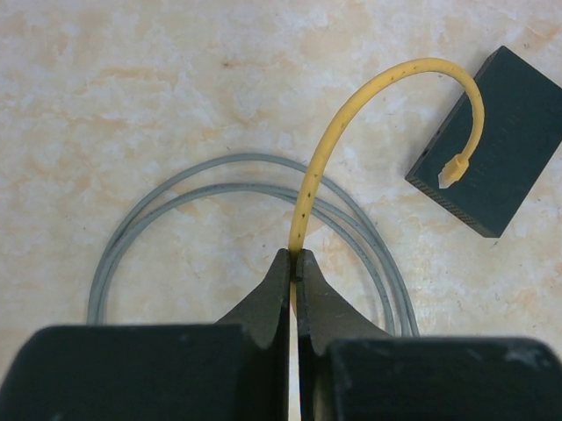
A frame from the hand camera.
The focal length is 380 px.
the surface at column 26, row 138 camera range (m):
0.36
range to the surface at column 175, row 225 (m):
0.36
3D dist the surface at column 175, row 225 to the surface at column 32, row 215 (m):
0.13
